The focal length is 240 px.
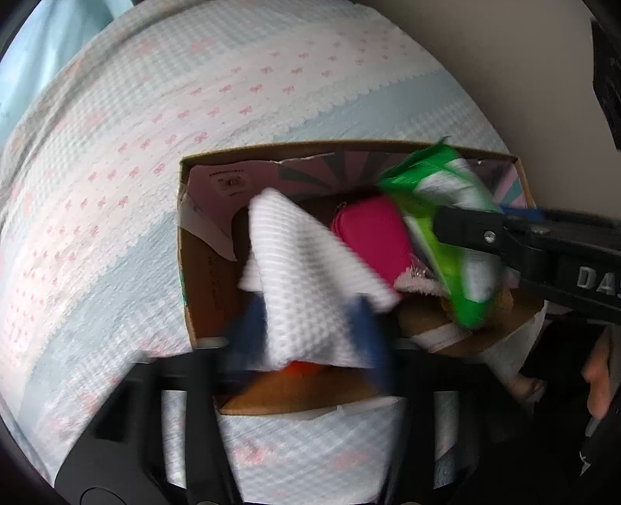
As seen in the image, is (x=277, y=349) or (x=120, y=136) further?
(x=120, y=136)

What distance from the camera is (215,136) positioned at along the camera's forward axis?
0.689 ft

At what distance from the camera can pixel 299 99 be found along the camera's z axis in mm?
230

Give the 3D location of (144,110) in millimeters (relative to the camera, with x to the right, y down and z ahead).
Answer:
(-197, -156, 201)

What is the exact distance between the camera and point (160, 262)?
18.8cm

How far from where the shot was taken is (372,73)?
10.01 inches

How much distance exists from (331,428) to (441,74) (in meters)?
0.519

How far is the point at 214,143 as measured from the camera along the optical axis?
20.9cm

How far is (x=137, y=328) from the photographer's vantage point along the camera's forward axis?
6.88 inches

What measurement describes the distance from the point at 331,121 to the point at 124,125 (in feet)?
0.813

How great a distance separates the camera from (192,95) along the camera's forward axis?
21.2cm

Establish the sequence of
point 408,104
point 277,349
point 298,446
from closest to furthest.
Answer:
1. point 277,349
2. point 298,446
3. point 408,104

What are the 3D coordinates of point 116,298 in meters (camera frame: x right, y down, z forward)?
(-0.193, 0.057, 0.175)

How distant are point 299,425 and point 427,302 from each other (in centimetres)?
17.2

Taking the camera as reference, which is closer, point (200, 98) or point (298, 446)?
point (298, 446)

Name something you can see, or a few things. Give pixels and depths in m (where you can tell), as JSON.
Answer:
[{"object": "pink pouch", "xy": [373, 237], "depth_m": 0.180}, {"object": "quilted white-and-blue cover", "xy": [163, 128], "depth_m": 0.203}, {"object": "white waffle-textured cloth", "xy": [307, 272]}]

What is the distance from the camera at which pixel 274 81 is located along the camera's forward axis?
0.230 m

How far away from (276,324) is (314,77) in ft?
0.892
